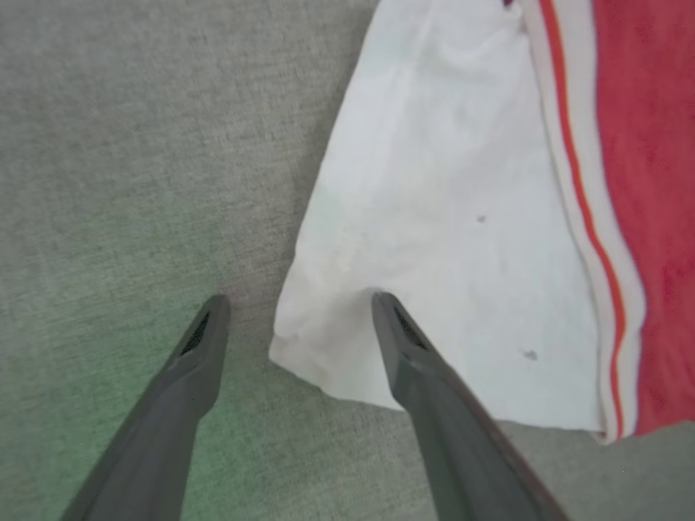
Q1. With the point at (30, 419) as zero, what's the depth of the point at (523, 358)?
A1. approximately 0.047 m

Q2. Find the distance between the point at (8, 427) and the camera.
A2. approximately 0.081 m

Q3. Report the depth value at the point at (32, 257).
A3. approximately 0.089 m

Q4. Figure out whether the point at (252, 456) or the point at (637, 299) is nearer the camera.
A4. the point at (252, 456)

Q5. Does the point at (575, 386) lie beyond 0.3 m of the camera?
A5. no

